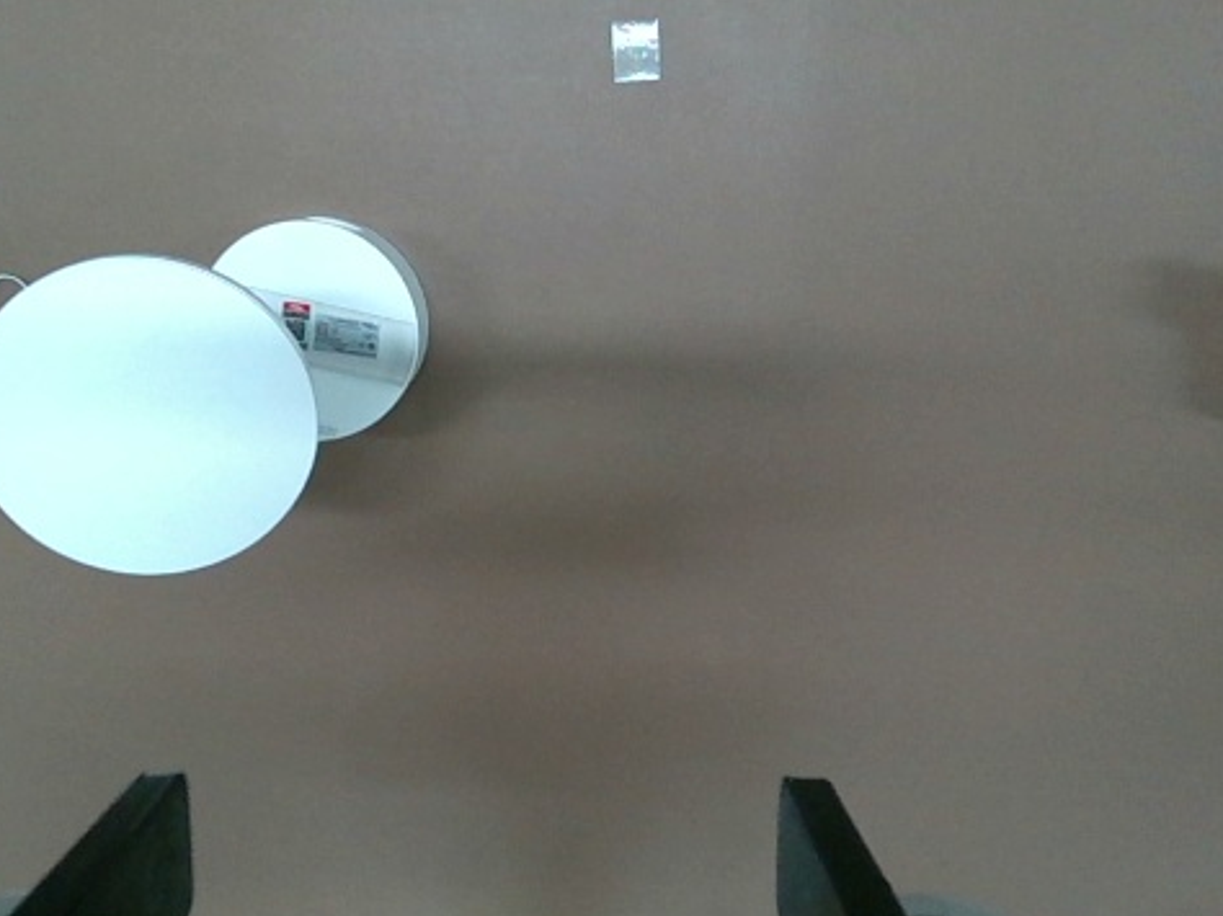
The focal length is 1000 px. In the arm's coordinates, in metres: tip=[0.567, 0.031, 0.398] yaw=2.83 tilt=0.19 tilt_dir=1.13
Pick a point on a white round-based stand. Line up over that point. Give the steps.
White round-based stand: pixel (331, 279)
Where the gripper would land: (548, 333)
Error right in the image ≈ -0.111 m
Error up in the image ≈ 0.036 m
Image right, in the arm's axes = (cos(yaw), sin(yaw)) = (cos(2.83), sin(2.83)) = (-0.952, 0.307)
Image up, in the arm's axes = (-sin(yaw), cos(yaw)) = (-0.307, -0.952)
Move = error right × image right + error up × image up = -0.111 × (-0.952, 0.307) + 0.036 × (-0.307, -0.952) = (0.095, -0.068) m
Goal = tip + move = (0.567, 0.031) + (0.095, -0.068) = (0.662, -0.037) m
Length of the move = √(0.095² + (-0.068)²) = 0.117 m
Lined up already (within 0.02 m)? 0.117 ≥ 0.02, so no
